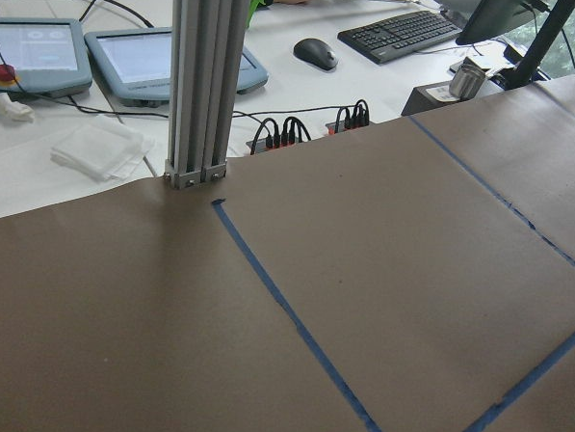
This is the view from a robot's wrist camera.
Q: From where this photo was taken, how far away is the surface at [245, 317] (mm)? No need to be exact.
A: 434mm
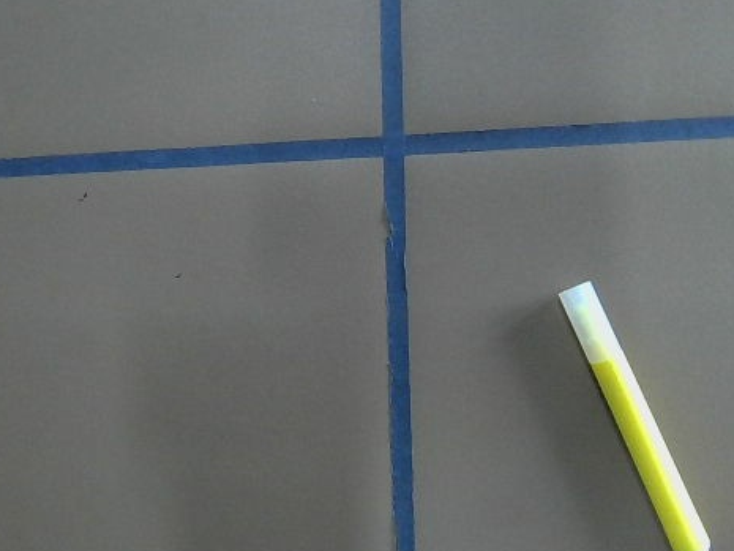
Q: From where this photo was taken, how far away is the surface at [471, 275] (mm)? No need to be exact.
A: 352mm
